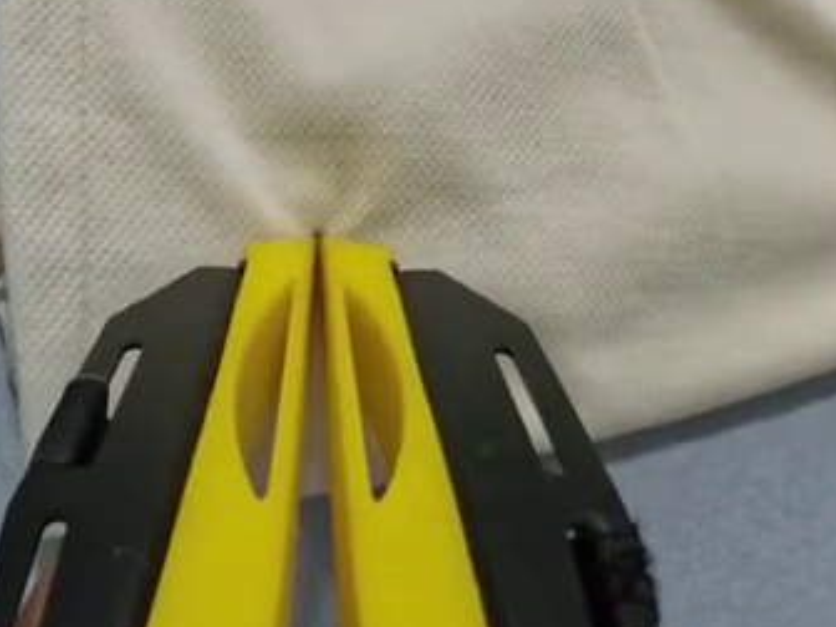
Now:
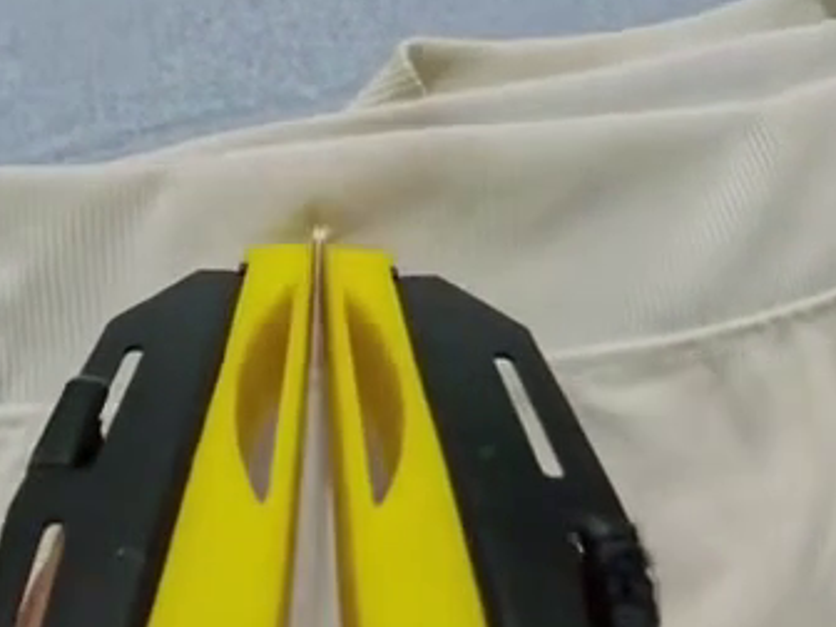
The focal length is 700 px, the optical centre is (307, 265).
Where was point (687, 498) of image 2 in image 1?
out of view
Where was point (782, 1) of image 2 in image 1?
out of view
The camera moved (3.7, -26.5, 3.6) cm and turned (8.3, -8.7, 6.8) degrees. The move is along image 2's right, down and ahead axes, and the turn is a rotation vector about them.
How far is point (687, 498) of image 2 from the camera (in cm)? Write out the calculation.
Same point in image 1: out of view, so can't triangulate
Depth ~ 18.9 cm
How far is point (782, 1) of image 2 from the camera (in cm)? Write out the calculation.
Same point in image 1: out of view, so can't triangulate
Depth ~ 22.5 cm
